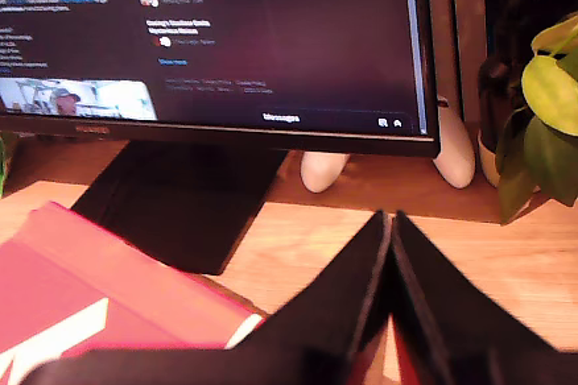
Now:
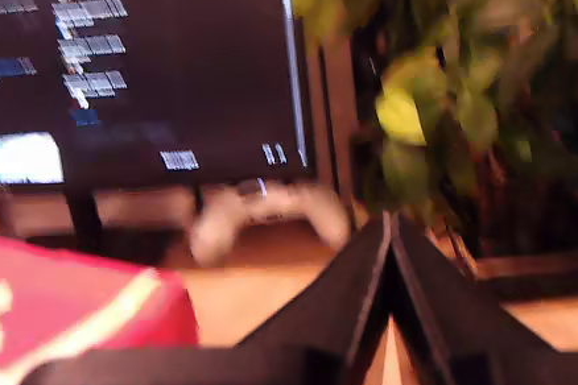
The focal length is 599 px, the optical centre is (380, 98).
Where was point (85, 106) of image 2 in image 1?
[166, 43]
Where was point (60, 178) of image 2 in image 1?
[152, 116]
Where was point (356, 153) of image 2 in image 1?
[488, 91]
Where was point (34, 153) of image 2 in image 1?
[120, 88]
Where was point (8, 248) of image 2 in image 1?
[92, 231]
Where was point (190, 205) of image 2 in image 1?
hidden
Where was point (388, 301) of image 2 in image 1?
on the gripper
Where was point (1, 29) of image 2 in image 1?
out of view
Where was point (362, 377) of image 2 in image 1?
on the gripper
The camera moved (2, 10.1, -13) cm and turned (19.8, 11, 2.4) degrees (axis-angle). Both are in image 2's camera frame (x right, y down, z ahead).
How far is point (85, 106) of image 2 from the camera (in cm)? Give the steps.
Match in image 1: (166, 43)
Lens distortion: small
Without the rotation = (166, 43) rotated by (-19.8, -11, -2.4) degrees = (16, 272)
Disparity in y = 272 − 106 = 166 px
Pixels from centre = 272 − 98 = 174 px
Depth = (focal length × move down − pixels from centre × move ahead) / disparity = (599 × 10.1 − 174 × (-13)) / 166 = (6049.9 − (-2262)) / 166 = 8311.9 / 166 = 50.1 cm
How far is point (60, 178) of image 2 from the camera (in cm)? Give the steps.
Match in image 1: (152, 116)
Lens distortion: small
Without the rotation = (152, 116) rotated by (-19.8, -11, -2.4) degrees = (-13, 363)
Disparity in y = 363 − 178 = 185 px
Pixels from centre = 363 − 98 = 265 px
Depth = (focal length × move down − pixels from centre × move ahead) / disparity = (599 × 10.1 − 265 × (-13)) / 185 = (6049.9 − (-3445)) / 185 = 9494.9 / 185 = 51.3 cm
